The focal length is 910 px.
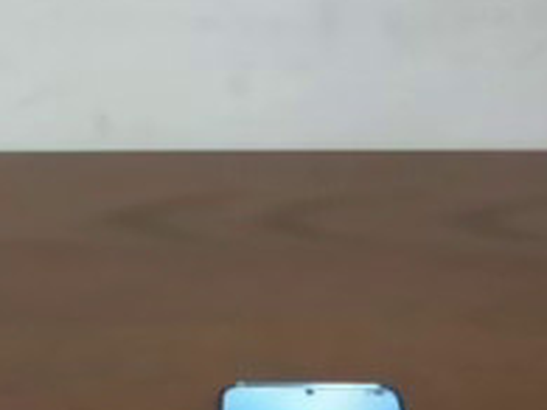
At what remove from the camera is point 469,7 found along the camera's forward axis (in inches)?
23.30

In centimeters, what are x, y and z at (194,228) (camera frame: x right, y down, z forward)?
(-4.5, 1.4, 51.8)

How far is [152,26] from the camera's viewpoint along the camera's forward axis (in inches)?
22.87

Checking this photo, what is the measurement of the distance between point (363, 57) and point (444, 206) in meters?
0.114

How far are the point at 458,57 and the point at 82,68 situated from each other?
0.239m

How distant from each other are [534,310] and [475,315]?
0.031 meters

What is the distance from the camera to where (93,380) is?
1.272 ft

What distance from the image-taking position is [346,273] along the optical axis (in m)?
0.477

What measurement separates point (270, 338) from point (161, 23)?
0.804 feet

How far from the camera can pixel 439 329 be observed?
0.433 m

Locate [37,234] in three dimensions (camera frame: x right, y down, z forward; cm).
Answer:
(-13.3, 1.7, 50.6)

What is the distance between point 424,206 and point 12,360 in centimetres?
26.6

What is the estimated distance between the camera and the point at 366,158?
61.1cm

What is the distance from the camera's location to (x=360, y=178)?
22.97 inches

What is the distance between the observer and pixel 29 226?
51.6 centimetres

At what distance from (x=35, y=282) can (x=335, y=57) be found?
25.0cm

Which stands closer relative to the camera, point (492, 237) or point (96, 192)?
point (492, 237)

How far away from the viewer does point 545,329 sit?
43.6 centimetres

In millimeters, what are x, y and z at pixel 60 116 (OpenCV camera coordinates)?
(-141, -57, 601)
